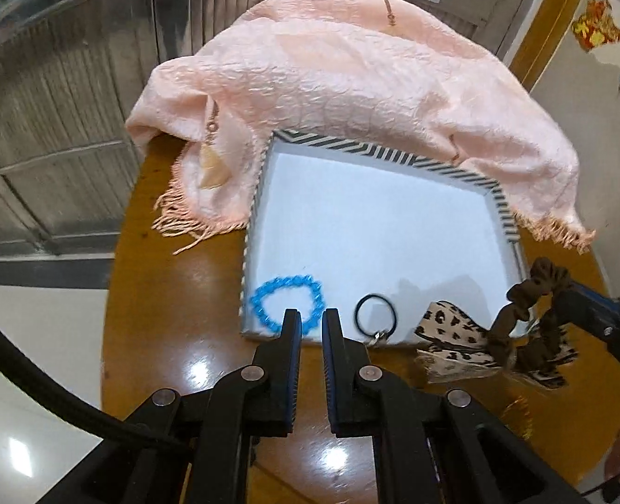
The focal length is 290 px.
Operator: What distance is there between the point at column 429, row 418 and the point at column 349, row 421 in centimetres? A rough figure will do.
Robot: 2 cm.
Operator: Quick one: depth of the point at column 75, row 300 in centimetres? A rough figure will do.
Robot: 91 cm.
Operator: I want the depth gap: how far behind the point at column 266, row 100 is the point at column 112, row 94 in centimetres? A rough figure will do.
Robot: 20 cm.
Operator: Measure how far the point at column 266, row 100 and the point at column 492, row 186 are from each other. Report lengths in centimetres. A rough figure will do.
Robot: 33 cm.
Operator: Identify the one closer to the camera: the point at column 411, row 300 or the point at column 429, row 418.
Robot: The point at column 429, row 418.
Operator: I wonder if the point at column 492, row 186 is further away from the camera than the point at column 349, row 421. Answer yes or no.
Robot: Yes.
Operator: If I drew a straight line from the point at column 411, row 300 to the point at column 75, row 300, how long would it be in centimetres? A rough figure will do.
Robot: 130 cm.
